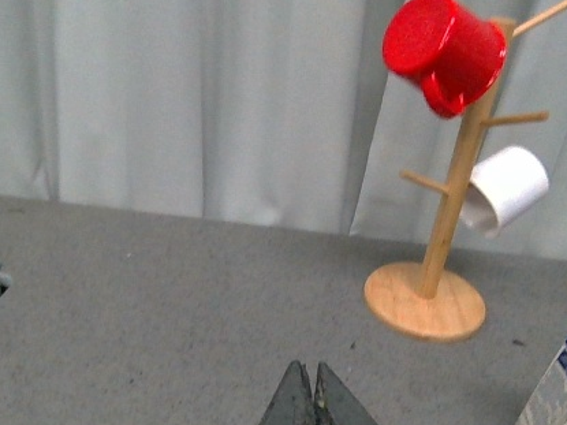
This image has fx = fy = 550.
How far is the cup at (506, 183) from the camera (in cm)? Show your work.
Physical size: about 9.3 cm
Edge pixels: (462, 220), (536, 158)
Apparent size = sqrt((536 - 462)^2 + (220 - 158)^2) = 97 px
Distance from the camera = focal length * physical size / apparent size = 550 * 9.3 / 97 = 52.7 cm
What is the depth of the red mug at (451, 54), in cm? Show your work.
Physical size: about 9.1 cm
Edge pixels: (401, 7), (487, 88)
Apparent size = sqrt((487 - 401)^2 + (88 - 7)^2) = 118 px
Distance from the camera = focal length * physical size / apparent size = 550 * 9.1 / 118 = 42.4 cm
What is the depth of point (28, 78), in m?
0.67
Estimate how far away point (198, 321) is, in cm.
55.4
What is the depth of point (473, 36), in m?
0.40
